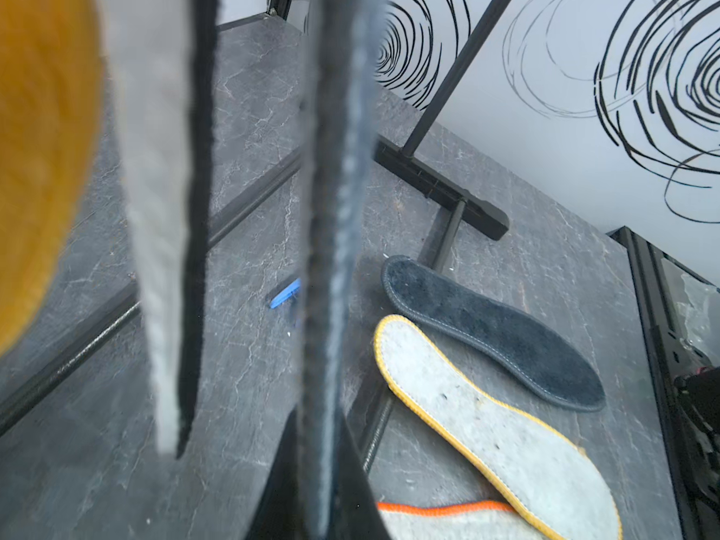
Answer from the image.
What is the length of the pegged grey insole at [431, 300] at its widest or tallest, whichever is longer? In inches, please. 10.1 in
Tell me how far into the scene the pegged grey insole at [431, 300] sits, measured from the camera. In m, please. 0.336 m
